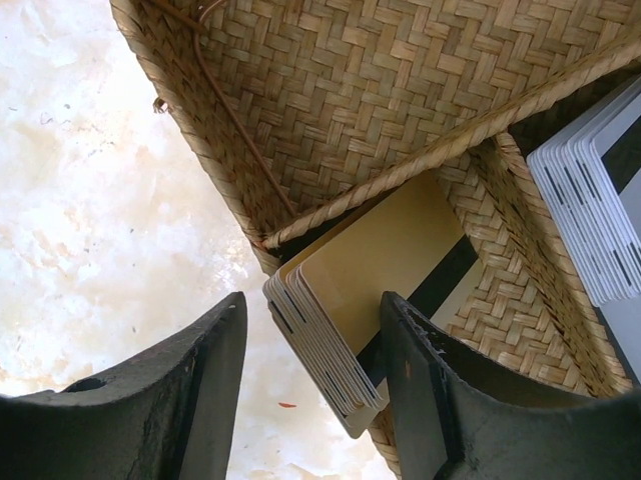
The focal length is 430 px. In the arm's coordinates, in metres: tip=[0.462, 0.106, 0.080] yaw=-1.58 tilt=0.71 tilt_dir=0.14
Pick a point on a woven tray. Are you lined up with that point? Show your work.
Woven tray: at (379, 90)
Spot straight below the gripper: (313, 302)
Gap right in the image ~ 0.020 m
Gap up in the image ~ 0.078 m
Image right, in the arm's axes = (cos(yaw), sin(yaw)) = (cos(-1.58), sin(-1.58)) = (-0.009, -1.000)
Image up, in the arm's axes = (-sin(yaw), cos(yaw)) = (1.000, -0.009)
Move = gap right * image right + gap up * image up = 0.020 * (-0.009, -1.000) + 0.078 * (1.000, -0.009) = (0.078, -0.021) m
Target = tip + move = (0.462, 0.106) + (0.078, -0.021) = (0.540, 0.085) m
Length of the move = sqrt(0.078**2 + (-0.021)**2) = 0.081 m
Lined up (within 0.02 m)? 0.081 >= 0.02, so no
